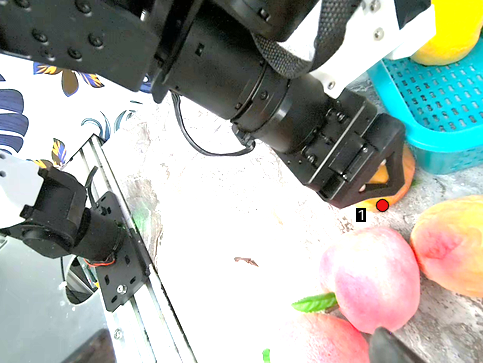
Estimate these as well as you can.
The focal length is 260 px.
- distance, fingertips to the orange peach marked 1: 21.4 centimetres.
